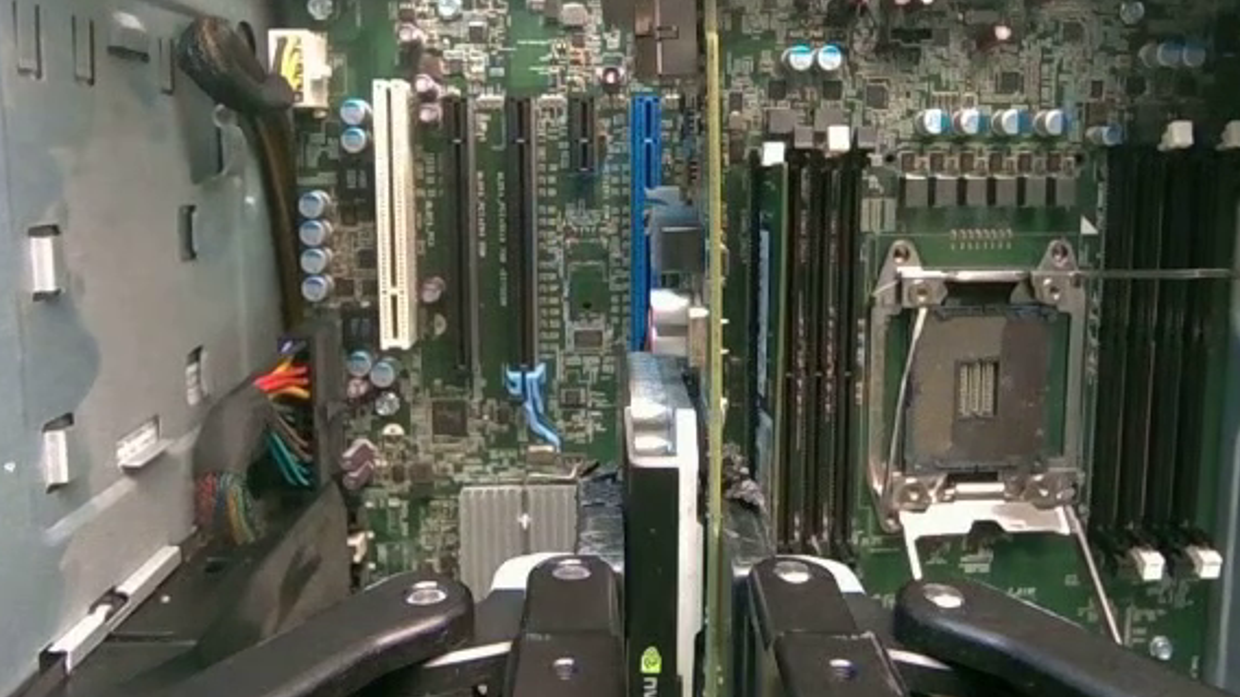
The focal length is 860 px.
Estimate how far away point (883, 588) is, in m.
0.303
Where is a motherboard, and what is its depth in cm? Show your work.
Position in the image: (968, 138)
Edge pixels: (304, 262), (1223, 292)
Span in pixels = √((1223 − 304)² + (292 − 262)²) = 919 px
True span ≈ 31.5 cm
Depth = focal length × true span / span in pixels = 860 × 31.5 / 919 = 29.5 cm
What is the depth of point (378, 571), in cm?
29.8
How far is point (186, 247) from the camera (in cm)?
22.5
